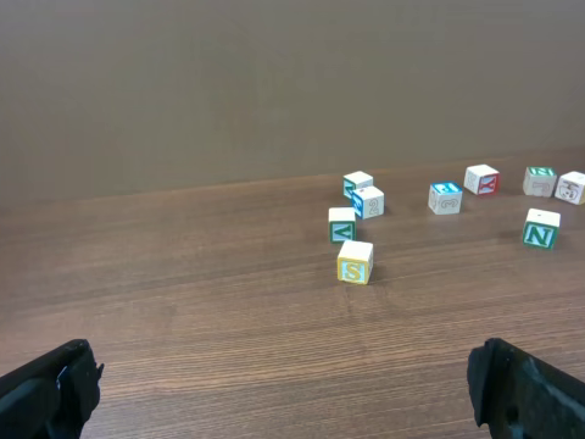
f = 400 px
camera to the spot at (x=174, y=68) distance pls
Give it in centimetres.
54.2 centimetres

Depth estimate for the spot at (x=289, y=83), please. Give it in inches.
22.3 inches

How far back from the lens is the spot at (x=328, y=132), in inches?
23.9 inches

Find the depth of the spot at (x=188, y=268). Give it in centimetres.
43.2 centimetres

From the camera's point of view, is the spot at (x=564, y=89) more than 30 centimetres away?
yes

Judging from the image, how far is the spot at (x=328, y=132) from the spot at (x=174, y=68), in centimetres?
23.8 centimetres

